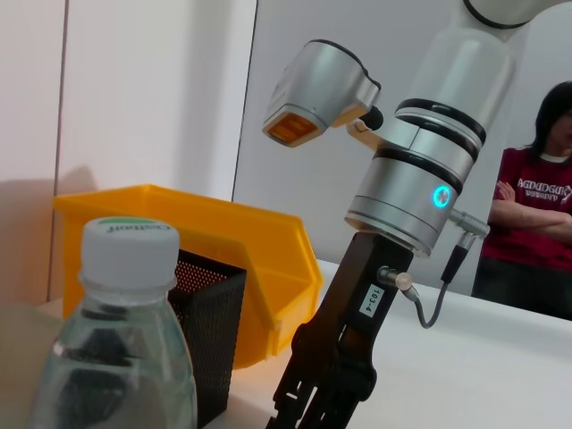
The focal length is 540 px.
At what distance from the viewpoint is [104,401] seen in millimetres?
181

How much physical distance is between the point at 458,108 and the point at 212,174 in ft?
1.696

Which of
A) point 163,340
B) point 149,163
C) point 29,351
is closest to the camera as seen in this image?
point 163,340

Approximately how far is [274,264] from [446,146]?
257mm

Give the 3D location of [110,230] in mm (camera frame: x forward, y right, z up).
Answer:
(179, -56, -4)

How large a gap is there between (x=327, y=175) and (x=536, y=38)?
53.89 inches

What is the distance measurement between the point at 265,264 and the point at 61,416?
378 mm

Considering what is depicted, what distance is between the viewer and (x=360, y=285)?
1.094 feet

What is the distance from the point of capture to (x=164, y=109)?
2.147ft

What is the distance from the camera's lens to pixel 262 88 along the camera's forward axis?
84.6 centimetres

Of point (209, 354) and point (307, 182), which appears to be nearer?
point (209, 354)

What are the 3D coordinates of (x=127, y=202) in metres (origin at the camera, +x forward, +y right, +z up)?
(0.560, -0.156, 0.015)

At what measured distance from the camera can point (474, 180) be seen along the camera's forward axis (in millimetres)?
791

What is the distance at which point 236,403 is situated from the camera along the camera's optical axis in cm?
41.6

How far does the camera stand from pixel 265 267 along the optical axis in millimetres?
554

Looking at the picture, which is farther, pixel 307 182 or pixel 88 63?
pixel 307 182

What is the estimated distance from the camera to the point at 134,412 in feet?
0.608
